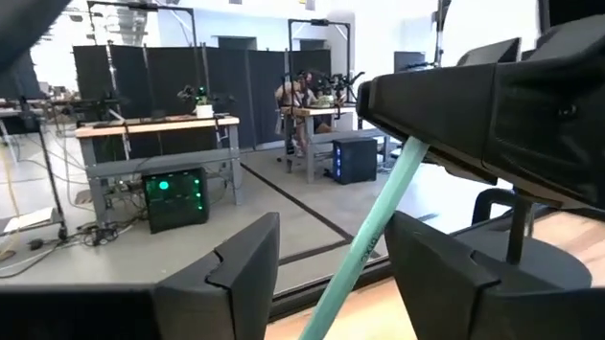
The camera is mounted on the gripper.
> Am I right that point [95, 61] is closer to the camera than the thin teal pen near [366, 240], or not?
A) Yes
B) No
B
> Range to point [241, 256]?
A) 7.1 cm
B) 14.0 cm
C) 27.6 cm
A
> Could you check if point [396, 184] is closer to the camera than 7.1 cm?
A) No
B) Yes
A
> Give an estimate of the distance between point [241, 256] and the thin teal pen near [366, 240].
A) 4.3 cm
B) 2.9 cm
A
